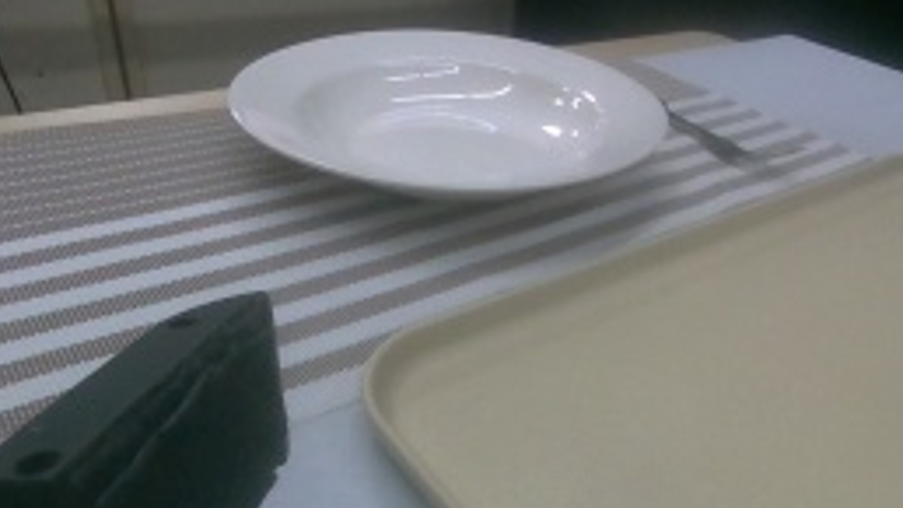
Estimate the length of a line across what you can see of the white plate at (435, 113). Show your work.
Real size ≈ 20.6 cm
Edge pixels: (232, 115), (663, 115)
Size in the image = 663 - 232 = 431 px
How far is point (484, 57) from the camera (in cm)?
45.6
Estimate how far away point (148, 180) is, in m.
0.343
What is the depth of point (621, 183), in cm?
39.5
